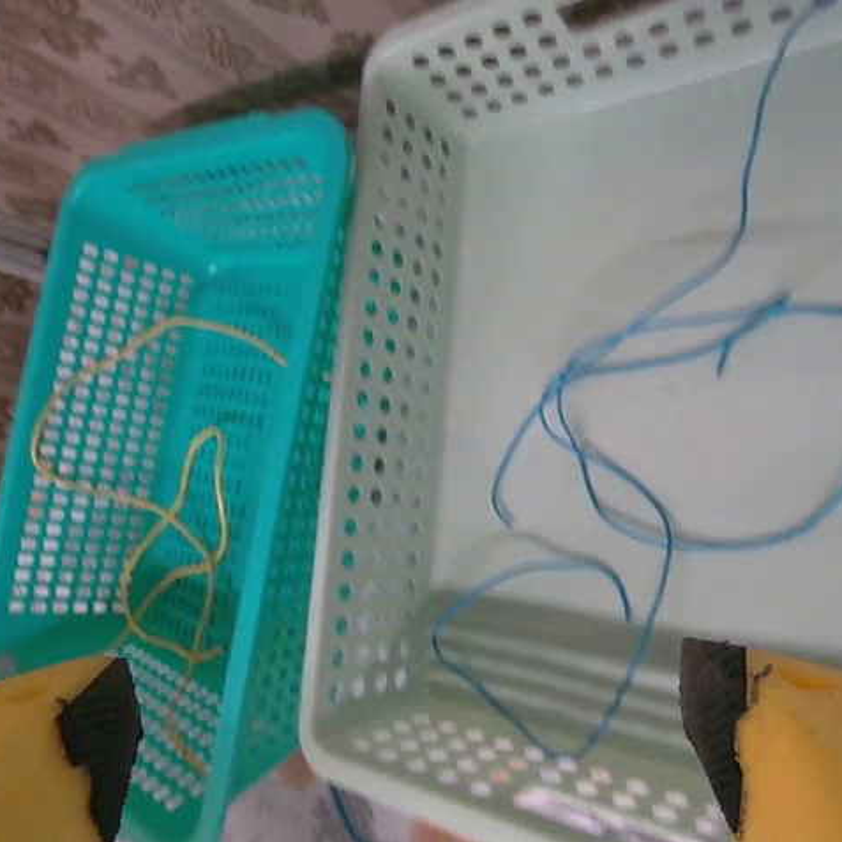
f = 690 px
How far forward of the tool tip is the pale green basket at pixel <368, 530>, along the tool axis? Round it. 20 cm
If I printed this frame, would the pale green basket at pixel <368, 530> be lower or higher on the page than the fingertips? higher
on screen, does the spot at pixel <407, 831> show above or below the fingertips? below
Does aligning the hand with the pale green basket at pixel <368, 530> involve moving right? no
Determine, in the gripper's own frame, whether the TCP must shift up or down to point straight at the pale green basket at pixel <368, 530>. down
